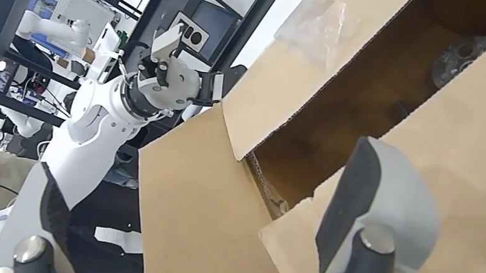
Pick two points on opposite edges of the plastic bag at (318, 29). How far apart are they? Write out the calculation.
Physical size ≈ 5.4 cm
Edge pixels: (302, 55), (336, 1)
Size in the image = √((336 − 302)² + (55 − 1)²) = 64 px
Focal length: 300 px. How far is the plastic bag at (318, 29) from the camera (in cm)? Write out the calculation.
Depth = focal length × physical size ÷ size in the image = 300 × 5.4 ÷ 64 = 25.3 cm
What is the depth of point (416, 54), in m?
0.326
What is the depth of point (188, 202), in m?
0.278
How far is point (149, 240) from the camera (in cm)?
27.0
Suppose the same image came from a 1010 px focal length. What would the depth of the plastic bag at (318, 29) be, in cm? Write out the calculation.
Depth = focal length × physical size ÷ size in the image = 1010 × 5.4 ÷ 64 = 85.2 cm
